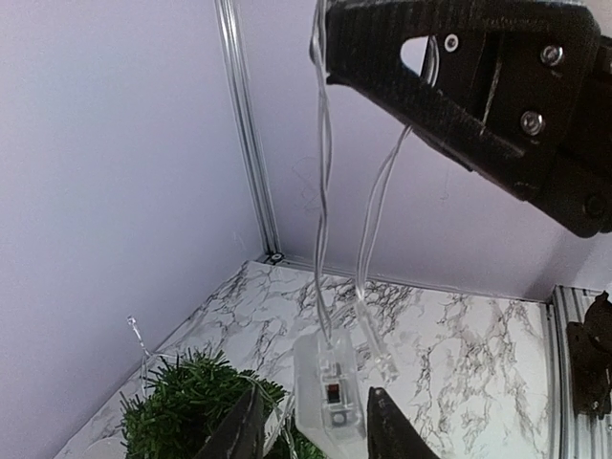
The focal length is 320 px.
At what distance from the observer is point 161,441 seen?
0.501ft

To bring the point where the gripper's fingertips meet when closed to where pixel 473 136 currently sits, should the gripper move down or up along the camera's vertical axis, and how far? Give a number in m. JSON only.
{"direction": "up", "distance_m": 0.079}

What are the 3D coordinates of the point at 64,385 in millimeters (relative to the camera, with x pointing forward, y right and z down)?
(401, -426, 258)

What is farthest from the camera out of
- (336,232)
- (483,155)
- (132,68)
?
(336,232)

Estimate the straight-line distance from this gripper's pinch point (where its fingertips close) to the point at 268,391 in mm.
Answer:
168

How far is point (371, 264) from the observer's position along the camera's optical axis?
77.7 centimetres

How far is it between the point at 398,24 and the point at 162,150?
1.980 feet

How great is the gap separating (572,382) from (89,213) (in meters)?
0.832

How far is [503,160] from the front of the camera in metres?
0.079

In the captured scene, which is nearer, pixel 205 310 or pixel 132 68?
pixel 132 68

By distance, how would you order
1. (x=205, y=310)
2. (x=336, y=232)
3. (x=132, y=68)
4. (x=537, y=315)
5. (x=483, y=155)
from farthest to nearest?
(x=336, y=232) → (x=205, y=310) → (x=537, y=315) → (x=132, y=68) → (x=483, y=155)

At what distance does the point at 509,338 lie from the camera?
1.573ft

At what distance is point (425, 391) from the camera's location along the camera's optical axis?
0.432 m

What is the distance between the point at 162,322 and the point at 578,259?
0.875 meters

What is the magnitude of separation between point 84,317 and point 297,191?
21.45 inches

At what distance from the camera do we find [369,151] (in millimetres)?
639

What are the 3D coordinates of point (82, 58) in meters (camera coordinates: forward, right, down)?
(0.378, -0.373, -0.288)

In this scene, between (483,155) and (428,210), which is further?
(428,210)

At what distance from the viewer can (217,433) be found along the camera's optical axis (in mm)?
66

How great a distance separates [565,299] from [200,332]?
770 millimetres

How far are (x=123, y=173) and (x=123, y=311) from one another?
250 mm

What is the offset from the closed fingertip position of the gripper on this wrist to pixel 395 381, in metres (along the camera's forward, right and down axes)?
(0.368, 0.129, 0.174)

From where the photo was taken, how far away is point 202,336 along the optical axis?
0.606 meters

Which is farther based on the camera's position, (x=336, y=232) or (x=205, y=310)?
(x=336, y=232)

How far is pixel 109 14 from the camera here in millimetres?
392

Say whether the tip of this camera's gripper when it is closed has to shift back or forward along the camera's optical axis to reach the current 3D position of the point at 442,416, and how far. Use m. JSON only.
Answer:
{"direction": "forward", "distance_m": 0.295}

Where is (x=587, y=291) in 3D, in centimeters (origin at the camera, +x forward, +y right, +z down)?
(52.3, 60.5, 12.1)
